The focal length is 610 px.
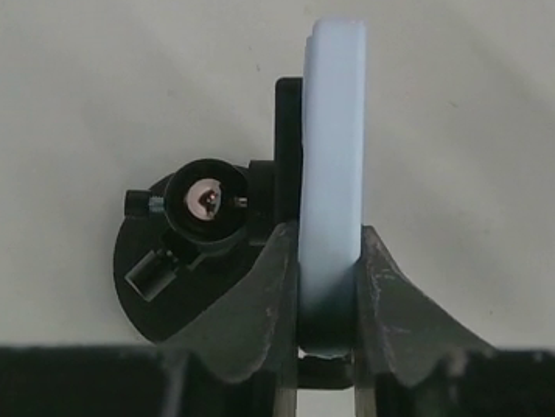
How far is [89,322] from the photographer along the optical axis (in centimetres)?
35.6

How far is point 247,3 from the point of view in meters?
0.400

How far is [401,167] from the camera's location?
1.261 ft

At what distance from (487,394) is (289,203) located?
0.144 metres

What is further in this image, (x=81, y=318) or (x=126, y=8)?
(x=126, y=8)

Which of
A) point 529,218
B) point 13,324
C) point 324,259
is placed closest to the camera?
point 324,259

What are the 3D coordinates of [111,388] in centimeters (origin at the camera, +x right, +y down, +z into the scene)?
(-0.9, 1.0, 3.6)

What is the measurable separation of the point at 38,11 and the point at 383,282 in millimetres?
361

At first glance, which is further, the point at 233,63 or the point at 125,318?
the point at 233,63

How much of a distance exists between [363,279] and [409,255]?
277mm

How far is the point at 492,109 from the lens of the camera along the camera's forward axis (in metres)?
0.396

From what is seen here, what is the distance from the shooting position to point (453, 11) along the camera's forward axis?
40.9 centimetres

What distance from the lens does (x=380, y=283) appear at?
0.102 meters

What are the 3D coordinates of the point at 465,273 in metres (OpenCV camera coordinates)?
(0.117, 0.040, 0.373)

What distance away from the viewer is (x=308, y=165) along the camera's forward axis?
4.98 inches

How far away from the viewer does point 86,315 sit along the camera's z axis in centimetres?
35.7

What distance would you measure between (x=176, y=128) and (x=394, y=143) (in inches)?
5.43

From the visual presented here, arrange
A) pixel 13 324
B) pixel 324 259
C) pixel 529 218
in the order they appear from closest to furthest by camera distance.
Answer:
1. pixel 324 259
2. pixel 13 324
3. pixel 529 218

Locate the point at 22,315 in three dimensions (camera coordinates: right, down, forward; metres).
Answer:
(-0.139, 0.058, 0.355)

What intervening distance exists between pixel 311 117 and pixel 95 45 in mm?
299

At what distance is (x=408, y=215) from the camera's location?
37.8 cm

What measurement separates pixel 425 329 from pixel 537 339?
1.066 ft

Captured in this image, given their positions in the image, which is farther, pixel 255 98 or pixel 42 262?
pixel 255 98
